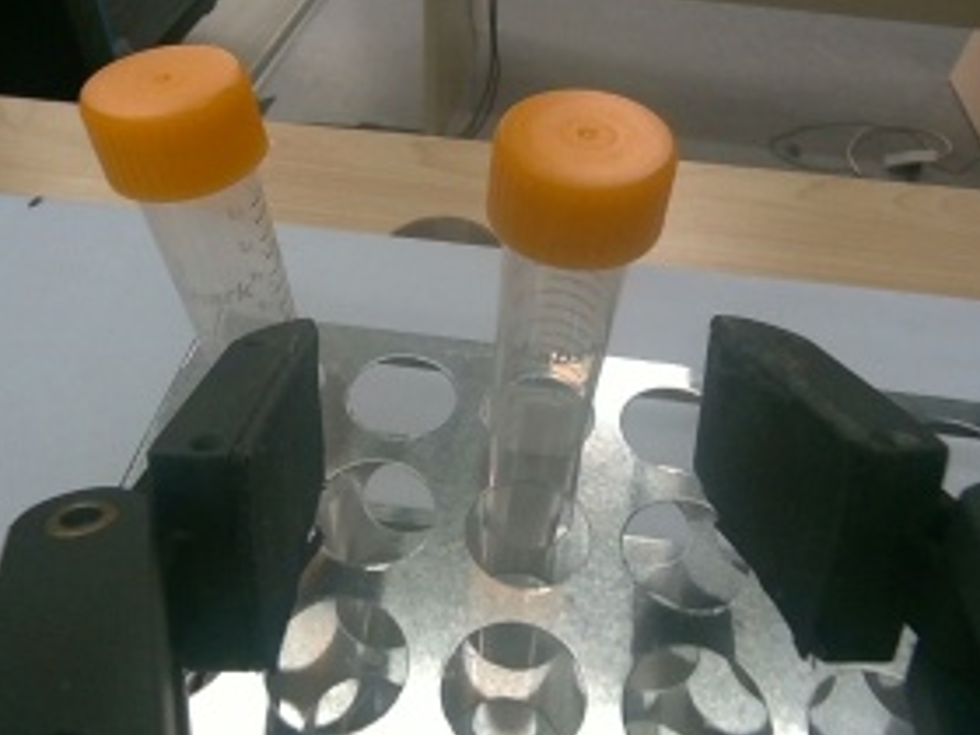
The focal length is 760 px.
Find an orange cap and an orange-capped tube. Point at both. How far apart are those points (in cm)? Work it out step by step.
Orange cap: at (173, 117), depth ≈ 8.9 cm
Orange-capped tube: at (586, 148), depth ≈ 8.3 cm
Gap across the image ≈ 4.8 cm
Depth gap = 8.9 − 8.3 = 0.6 cm
Straight-line distance = √(gap across the image² + depth gap²) = √(4.8² + 0.6²) = 4.8 cm
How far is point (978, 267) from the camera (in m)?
0.30
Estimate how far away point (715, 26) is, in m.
1.97
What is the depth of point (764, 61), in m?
1.84
